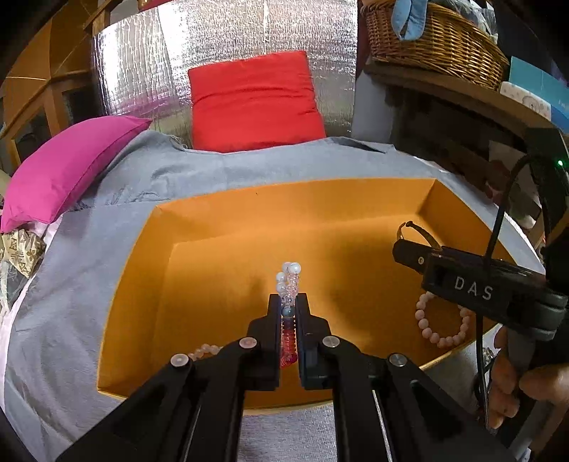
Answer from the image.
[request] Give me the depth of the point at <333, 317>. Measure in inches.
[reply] 6.9 in
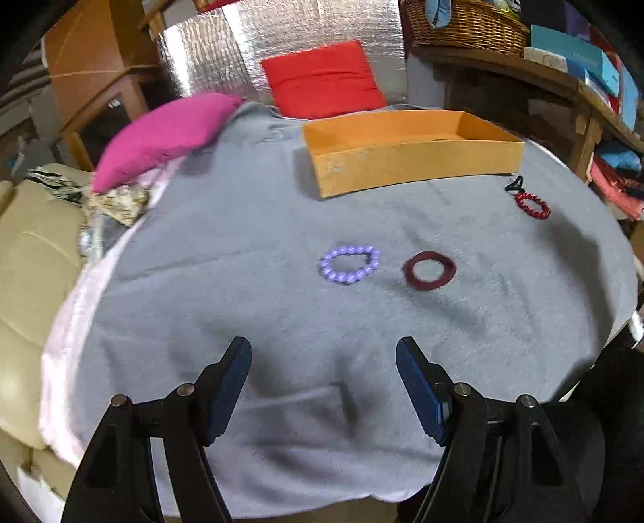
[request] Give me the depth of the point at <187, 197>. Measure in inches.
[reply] 16.9 in
